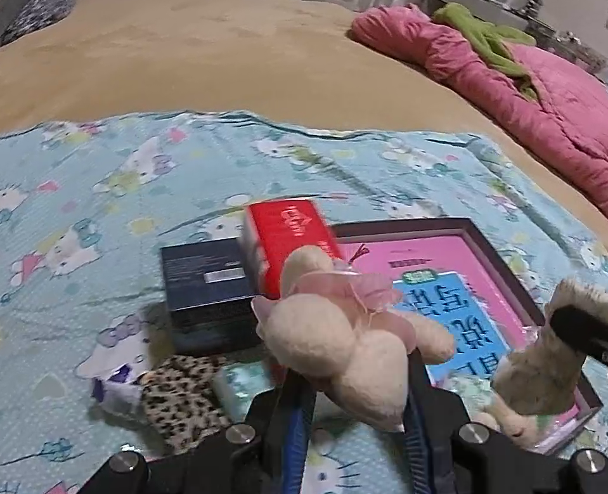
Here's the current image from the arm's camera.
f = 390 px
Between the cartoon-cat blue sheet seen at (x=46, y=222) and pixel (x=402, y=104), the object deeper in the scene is pixel (x=402, y=104).
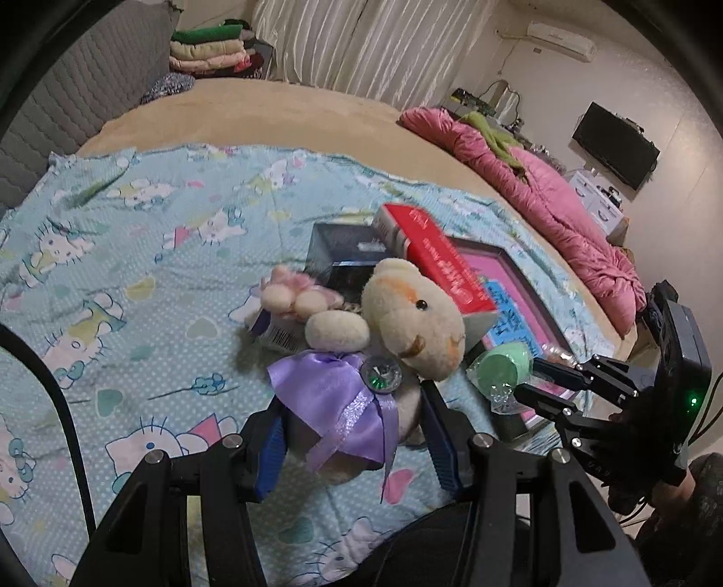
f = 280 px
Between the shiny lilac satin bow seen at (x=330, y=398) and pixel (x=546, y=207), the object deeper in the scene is pixel (x=546, y=207).
